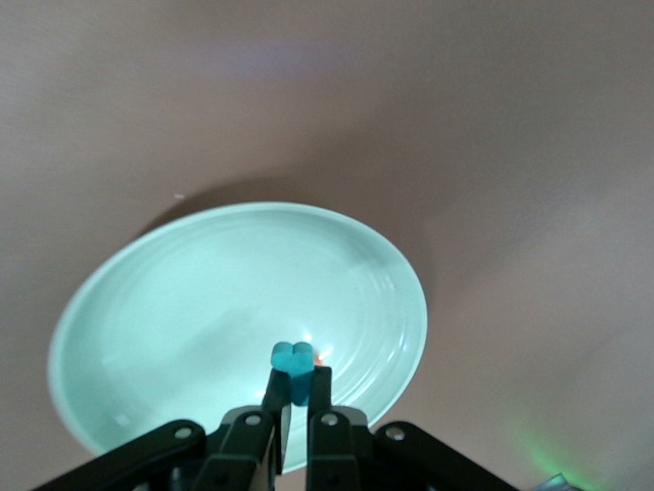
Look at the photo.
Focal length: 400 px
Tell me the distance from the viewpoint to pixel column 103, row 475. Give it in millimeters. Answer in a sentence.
The camera is 94 millimeters from pixel column 103, row 475.
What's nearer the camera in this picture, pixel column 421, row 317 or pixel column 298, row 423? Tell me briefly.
Pixel column 421, row 317.
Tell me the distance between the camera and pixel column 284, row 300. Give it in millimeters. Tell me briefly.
About 218 millimeters from the camera.
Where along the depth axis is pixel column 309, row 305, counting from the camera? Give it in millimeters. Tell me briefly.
Estimated at 223 millimeters.
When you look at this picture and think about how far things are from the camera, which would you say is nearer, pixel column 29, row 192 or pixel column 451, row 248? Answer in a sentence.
Pixel column 29, row 192 is closest.
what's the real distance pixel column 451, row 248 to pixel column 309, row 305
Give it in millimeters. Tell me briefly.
Around 91 millimeters, point to point.
